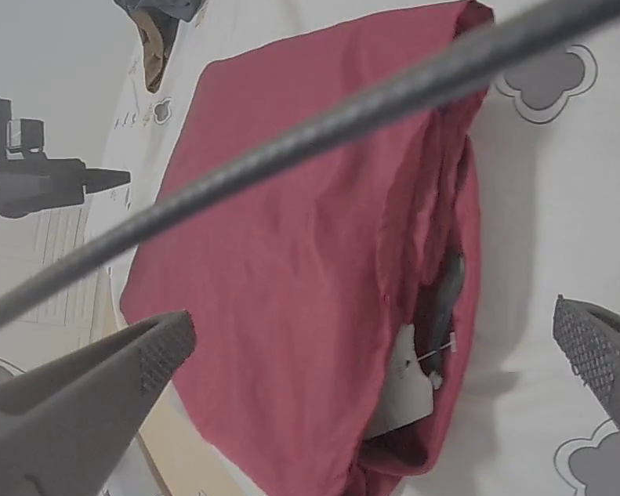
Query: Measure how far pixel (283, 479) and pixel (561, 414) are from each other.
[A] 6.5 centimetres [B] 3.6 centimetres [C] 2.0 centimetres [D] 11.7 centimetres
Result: D
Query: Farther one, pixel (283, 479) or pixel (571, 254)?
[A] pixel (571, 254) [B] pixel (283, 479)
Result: B
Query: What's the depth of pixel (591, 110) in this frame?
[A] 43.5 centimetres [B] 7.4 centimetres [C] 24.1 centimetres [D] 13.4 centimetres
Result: D
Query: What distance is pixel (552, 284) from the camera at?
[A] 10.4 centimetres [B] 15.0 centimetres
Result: B
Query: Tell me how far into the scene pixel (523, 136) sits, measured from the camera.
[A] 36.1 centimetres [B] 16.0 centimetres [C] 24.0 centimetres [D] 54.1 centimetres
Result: B
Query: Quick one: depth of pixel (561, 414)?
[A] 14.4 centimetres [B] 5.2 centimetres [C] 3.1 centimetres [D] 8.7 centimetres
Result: A
